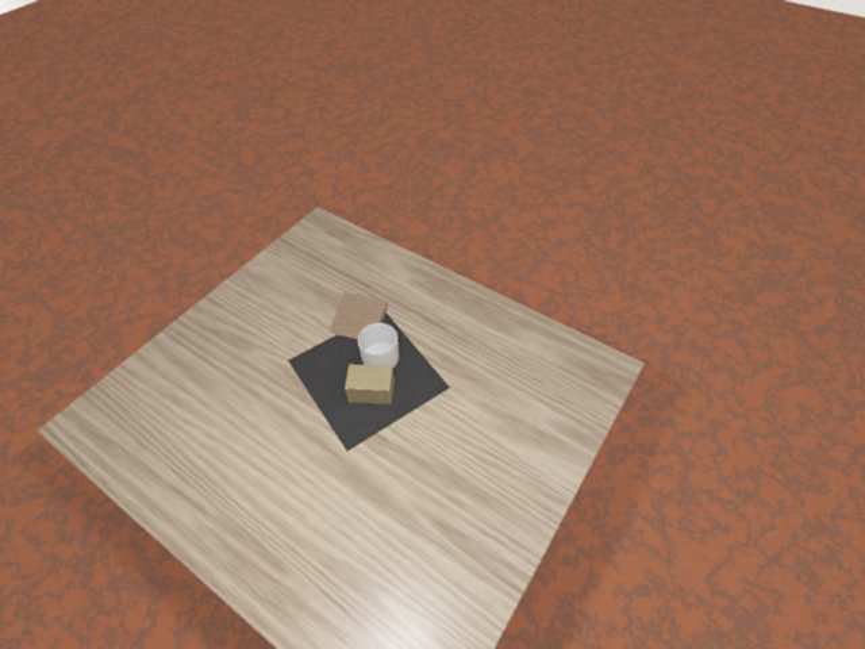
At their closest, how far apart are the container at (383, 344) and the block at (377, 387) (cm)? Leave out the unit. 1.8
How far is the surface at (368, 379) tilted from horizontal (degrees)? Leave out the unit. 0
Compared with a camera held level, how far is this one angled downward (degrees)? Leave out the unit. 52
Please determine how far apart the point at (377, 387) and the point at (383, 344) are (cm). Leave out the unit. 15.6
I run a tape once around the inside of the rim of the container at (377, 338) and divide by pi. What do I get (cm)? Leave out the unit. 8.1
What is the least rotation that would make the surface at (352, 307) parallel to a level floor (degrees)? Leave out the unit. 16
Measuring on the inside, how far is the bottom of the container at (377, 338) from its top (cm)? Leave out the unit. 6.7
